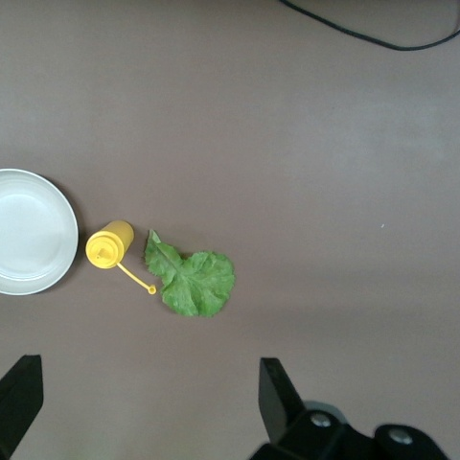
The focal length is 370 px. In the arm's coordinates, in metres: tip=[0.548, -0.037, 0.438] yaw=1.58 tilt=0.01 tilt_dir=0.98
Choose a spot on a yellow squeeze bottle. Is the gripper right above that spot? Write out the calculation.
Yellow squeeze bottle: pixel (106, 248)
Going straight down, the gripper lands at: (166, 235)
Offset right in the image ~ -0.070 m
Offset up in the image ~ 0.006 m (measured parallel to the ground, though from here the point appears below the landing spot)
Image right, in the arm's axes = (cos(yaw), sin(yaw)) = (cos(1.58), sin(1.58)) = (-0.009, 1.000)
Image up, in the arm's axes = (-sin(yaw), cos(yaw)) = (-1.000, -0.009)
Move = offset right * image right + offset up * image up = -0.070 * (-0.009, 1.000) + 0.006 * (-1.000, -0.009) = (-0.005, -0.070) m
Target = tip + move = (0.548, -0.037) + (-0.005, -0.070) = (0.543, -0.107) m
Length of the move = sqrt((-0.005)**2 + (-0.070)**2) = 0.070 m
Lined up (within 0.02 m)? 0.070 >= 0.02, so no
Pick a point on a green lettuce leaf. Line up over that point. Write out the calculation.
Green lettuce leaf: pixel (198, 282)
Going straight down, the gripper lands at: (166, 235)
Offset right in the image ~ 0.050 m
Offset up in the image ~ -0.074 m
Image right, in the arm's axes = (cos(yaw), sin(yaw)) = (cos(1.58), sin(1.58)) = (-0.009, 1.000)
Image up, in the arm's axes = (-sin(yaw), cos(yaw)) = (-1.000, -0.009)
Move = offset right * image right + offset up * image up = 0.050 * (-0.009, 1.000) + (-0.074) * (-1.000, -0.009) = (0.074, 0.051) m
Target = tip + move = (0.548, -0.037) + (0.074, 0.051) = (0.622, 0.014) m
Length of the move = sqrt(0.074**2 + 0.051**2) = 0.090 m
Lined up already (within 0.02 m)? 0.090 >= 0.02, so no
